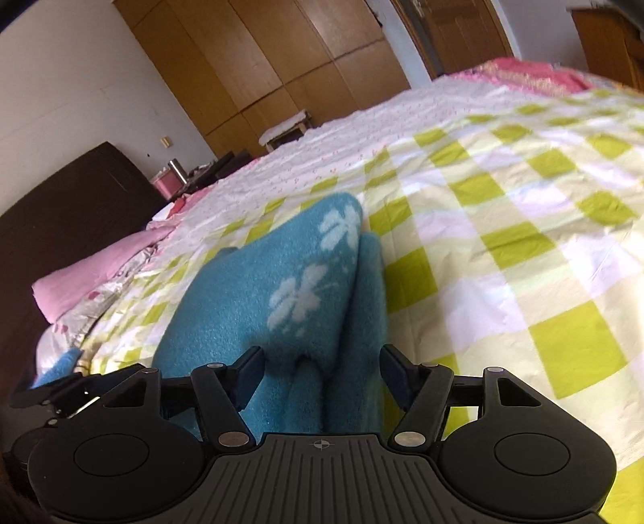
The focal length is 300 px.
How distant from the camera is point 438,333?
0.20m

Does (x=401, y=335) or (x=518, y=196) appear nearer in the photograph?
(x=401, y=335)

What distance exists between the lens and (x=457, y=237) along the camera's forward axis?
258mm

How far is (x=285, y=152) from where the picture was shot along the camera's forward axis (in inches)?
42.25

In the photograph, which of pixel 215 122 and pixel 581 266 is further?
pixel 215 122

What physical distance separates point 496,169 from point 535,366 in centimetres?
26.2

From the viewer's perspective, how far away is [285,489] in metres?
0.04

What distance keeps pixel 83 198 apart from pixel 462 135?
157.2cm

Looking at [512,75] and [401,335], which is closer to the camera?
[401,335]

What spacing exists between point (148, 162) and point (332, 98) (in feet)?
4.54

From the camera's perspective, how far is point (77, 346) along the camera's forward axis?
63.5cm

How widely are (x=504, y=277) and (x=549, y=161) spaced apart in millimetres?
206

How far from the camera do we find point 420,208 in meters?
0.32

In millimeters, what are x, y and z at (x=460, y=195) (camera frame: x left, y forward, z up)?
(-156, 306, 94)

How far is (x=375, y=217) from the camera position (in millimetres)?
359

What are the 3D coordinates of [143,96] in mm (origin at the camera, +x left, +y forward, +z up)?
(1355, 1669, 1385)

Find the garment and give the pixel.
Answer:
(282, 290)

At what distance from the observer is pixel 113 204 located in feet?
4.08
